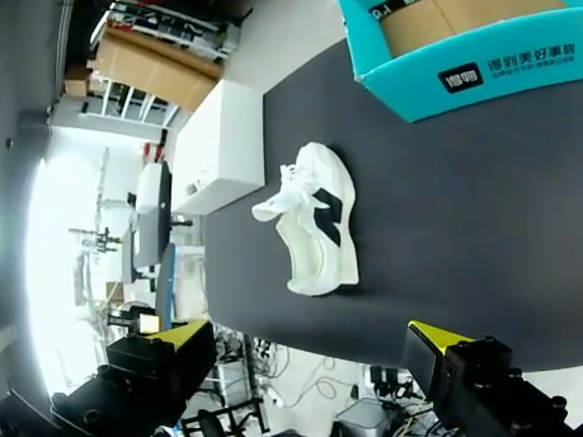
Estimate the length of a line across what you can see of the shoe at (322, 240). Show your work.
Real span ≈ 24.2 cm
Opposite edges: (287, 166), (344, 285)
Apparent span = √((344 - 287)² + (285 - 166)²) = 132 px
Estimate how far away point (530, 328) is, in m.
0.262
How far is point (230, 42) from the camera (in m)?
2.731
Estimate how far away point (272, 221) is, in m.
0.657
